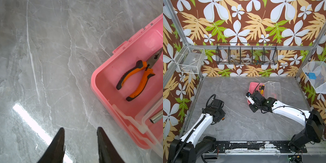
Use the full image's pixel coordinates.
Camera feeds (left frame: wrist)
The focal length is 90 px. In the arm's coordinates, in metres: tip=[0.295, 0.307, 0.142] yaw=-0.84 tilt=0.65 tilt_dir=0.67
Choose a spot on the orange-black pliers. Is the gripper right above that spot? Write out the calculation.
Orange-black pliers: at (143, 80)
Where the gripper would land: (76, 113)
Gap right in the picture ≈ 0.164 m
Gap up in the picture ≈ 0.074 m
Picture right, in the arm's axes = (cos(yaw), sin(yaw)) = (cos(-0.84), sin(-0.84)) = (0.667, -0.745)
Picture up, in the arm's axes = (-sin(yaw), cos(yaw)) = (0.745, 0.667)
Move = gap right × picture right + gap up × picture up = 0.164 × (0.667, -0.745) + 0.074 × (0.745, 0.667) = (0.165, -0.073) m
Target = tip + move = (0.295, 0.307) + (0.165, -0.073) = (0.460, 0.234) m
Length of the move = √(0.165² + (-0.073)²) = 0.180 m
Lined up (within 0.02 m)? 0.180 ≥ 0.02, so no
